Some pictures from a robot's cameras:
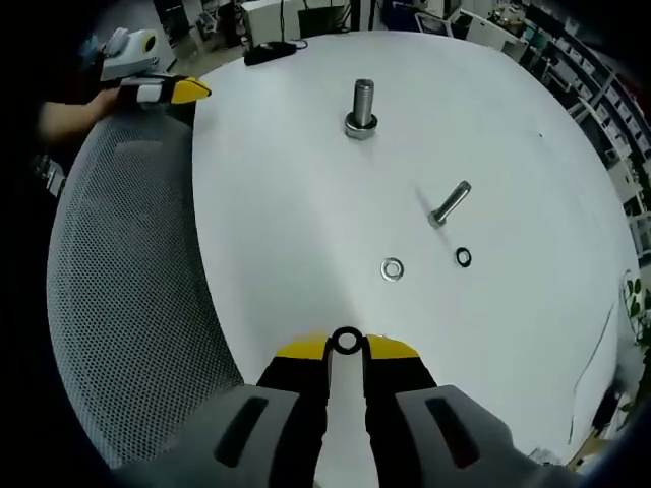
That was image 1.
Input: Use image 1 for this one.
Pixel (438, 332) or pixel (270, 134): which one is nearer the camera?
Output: pixel (438, 332)
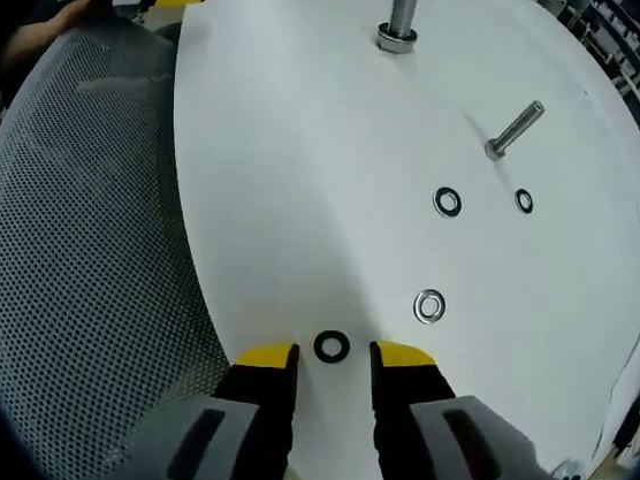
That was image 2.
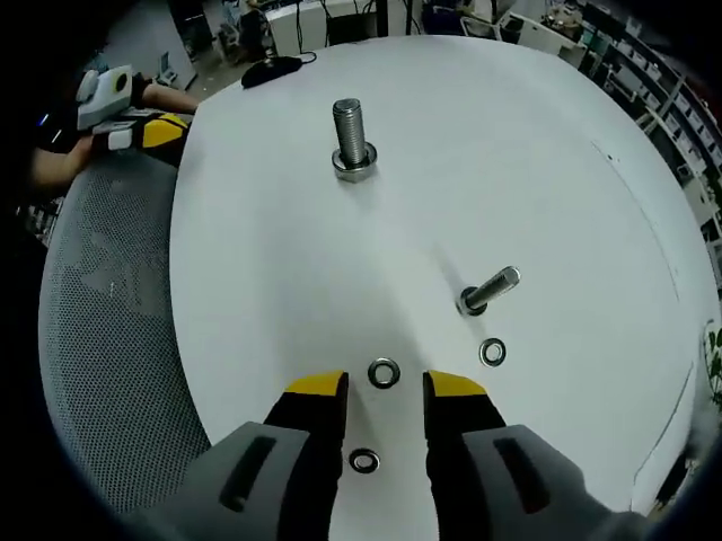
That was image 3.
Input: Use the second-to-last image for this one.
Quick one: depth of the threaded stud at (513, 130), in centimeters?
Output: about 10.7 cm
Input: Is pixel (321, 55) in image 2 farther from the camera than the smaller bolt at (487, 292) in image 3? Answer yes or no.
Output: yes
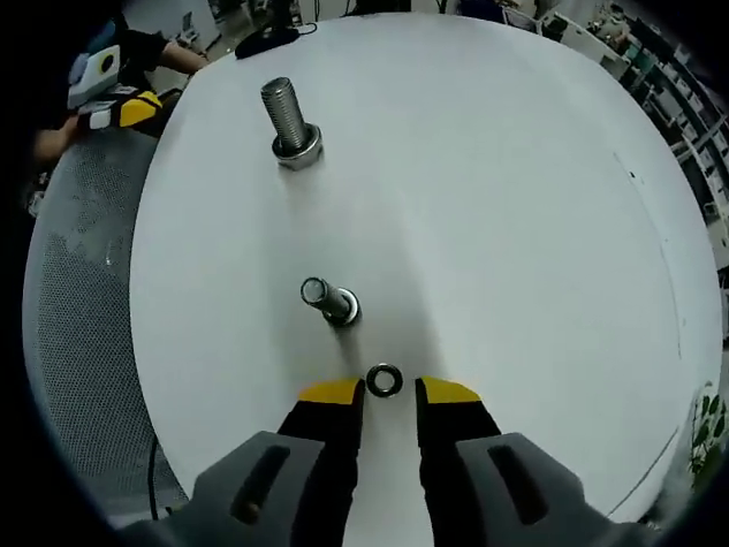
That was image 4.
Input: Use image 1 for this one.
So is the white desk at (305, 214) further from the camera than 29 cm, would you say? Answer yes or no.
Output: no
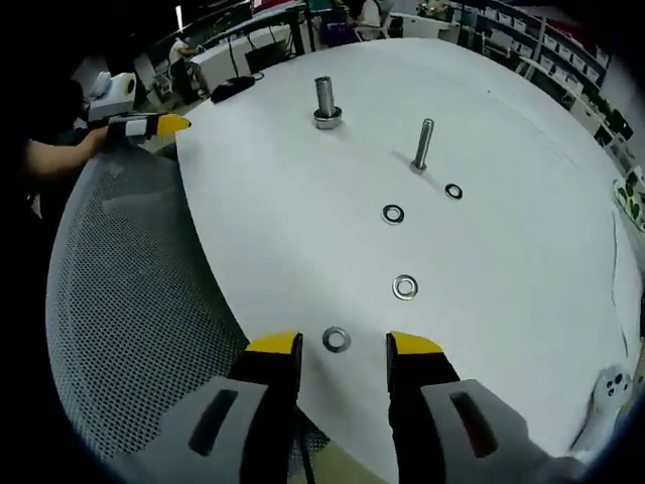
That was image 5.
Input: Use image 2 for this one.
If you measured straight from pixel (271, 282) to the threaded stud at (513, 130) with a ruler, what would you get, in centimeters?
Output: about 17.9 cm
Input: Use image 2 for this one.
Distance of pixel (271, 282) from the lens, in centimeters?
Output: about 13.0 cm
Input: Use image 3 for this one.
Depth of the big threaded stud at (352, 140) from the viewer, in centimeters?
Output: about 14.5 cm
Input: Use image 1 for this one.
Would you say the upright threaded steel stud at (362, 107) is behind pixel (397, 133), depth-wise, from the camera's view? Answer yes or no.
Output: no
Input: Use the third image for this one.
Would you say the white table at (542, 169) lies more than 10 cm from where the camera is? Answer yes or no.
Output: yes
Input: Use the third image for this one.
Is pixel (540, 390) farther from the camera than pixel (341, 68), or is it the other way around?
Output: pixel (341, 68)
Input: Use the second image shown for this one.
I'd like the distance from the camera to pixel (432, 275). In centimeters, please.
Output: about 12.6 cm
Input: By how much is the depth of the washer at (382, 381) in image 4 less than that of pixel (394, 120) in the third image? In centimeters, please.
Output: 8.6 cm
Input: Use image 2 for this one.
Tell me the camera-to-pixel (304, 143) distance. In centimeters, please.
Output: about 14.3 cm
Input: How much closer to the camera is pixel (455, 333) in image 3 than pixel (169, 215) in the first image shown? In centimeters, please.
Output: 4.5 cm
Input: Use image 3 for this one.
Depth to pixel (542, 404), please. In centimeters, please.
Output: about 11.7 cm
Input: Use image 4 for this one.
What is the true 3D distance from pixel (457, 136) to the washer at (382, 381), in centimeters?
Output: about 18.1 cm
